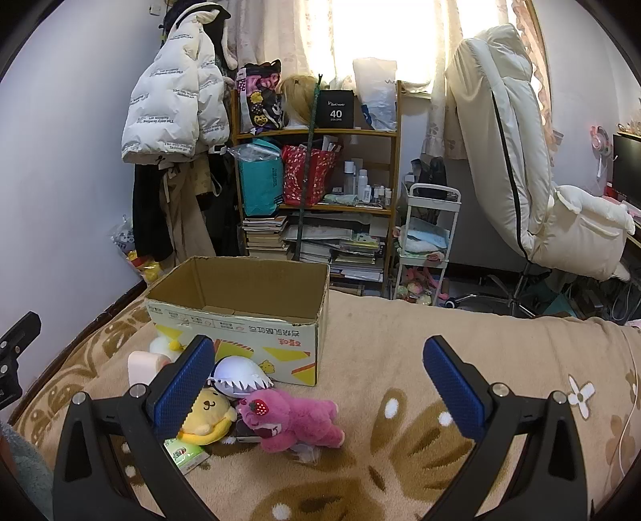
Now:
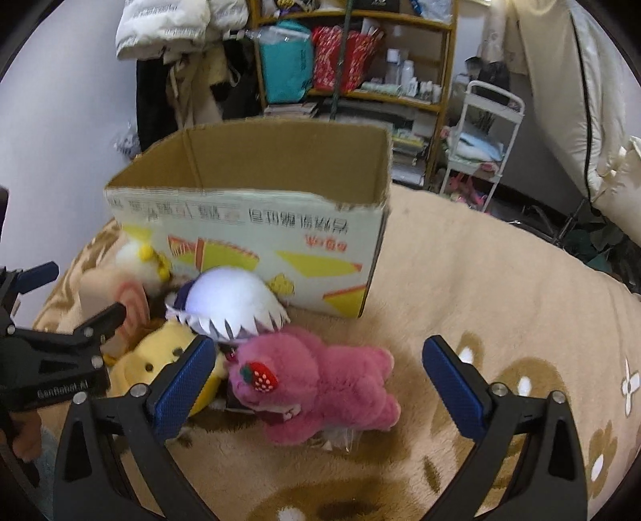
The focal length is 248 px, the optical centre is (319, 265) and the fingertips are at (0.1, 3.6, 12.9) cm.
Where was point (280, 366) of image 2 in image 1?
[269, 401]
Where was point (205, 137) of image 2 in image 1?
[207, 266]
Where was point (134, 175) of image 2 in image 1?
[162, 290]
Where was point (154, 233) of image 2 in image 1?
[183, 333]
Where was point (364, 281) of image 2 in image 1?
[313, 361]
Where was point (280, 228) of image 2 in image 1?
[265, 335]
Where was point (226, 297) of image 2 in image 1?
[237, 371]
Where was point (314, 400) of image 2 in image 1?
[288, 422]
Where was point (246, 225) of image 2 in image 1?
[247, 333]
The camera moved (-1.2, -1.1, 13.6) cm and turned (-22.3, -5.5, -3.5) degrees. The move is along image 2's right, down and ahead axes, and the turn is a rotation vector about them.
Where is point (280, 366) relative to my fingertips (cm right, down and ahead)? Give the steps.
In image 1: (269, 401)
Lens distortion: too large to triangulate
Depth ≈ 11.5 cm
Right of the camera ≈ -2.0 cm
Down from the camera ≈ 5.0 cm
Offset = (right, down, depth) − fingertips = (-2.0, 5.0, 11.5) − (0.1, 3.6, 12.9) = (-2.1, 1.4, -1.4) cm
Is that point where the fingertips would close? maybe
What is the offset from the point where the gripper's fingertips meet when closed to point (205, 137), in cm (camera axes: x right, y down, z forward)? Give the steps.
In image 1: (207, 266)
Lens distortion: too large to triangulate
Depth ≈ 24.6 cm
Right of the camera ≈ -13.7 cm
Down from the camera ≈ -15.4 cm
Offset = (right, down, depth) − fingertips = (-13.7, -15.4, 24.6) − (0.1, 3.6, 12.9) = (-13.8, -19.0, 11.7) cm
Is that point where the fingertips would close? no
